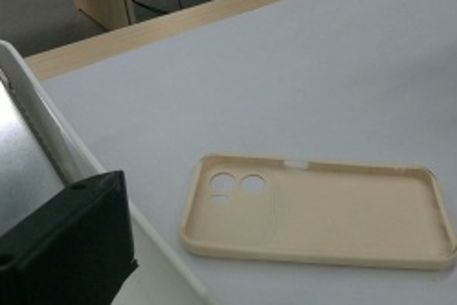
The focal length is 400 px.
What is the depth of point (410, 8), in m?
0.532
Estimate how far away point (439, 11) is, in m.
0.525
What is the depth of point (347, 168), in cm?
29.0
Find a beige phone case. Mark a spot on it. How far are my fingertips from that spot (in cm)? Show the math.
Where the fingertips would meet: at (316, 185), depth: about 11.4 cm
Beige phone case: at (276, 208), depth: about 26.3 cm
Forward = object depth - fingertip depth = 26.3 - 11.4 = 14.9 cm
Right of the fingertips: about -1.4 cm
Down from the fingertips: about 2.5 cm
Total distance = sqrt(forward^2 + right^2 + down^2) = sqrt(14.9^2 + (-1.4)^2 + 2.5^2) = 15.2 cm
